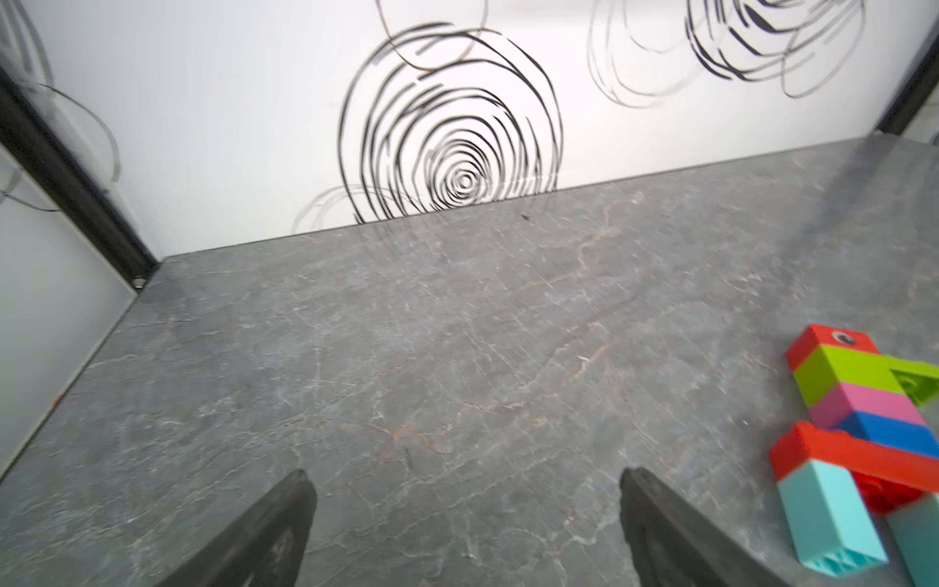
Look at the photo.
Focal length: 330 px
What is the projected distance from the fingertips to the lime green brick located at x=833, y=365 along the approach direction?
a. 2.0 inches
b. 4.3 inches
b. 4.3 inches
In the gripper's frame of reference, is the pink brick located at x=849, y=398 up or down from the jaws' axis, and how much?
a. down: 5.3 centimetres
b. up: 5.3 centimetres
a. down: 5.3 centimetres
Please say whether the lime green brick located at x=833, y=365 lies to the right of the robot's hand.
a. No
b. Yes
b. Yes
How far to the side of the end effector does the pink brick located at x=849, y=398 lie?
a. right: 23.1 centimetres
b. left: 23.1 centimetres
a. right: 23.1 centimetres
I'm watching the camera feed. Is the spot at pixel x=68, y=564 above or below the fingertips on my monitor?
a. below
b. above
a. below
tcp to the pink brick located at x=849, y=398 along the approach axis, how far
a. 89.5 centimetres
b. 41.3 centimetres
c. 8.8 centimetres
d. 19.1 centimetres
c. 8.8 centimetres
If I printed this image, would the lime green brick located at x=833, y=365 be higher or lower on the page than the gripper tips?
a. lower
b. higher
b. higher
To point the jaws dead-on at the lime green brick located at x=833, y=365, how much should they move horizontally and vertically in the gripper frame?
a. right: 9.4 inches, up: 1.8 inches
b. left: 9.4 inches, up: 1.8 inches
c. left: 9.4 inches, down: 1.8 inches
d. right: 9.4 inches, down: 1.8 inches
d. right: 9.4 inches, down: 1.8 inches
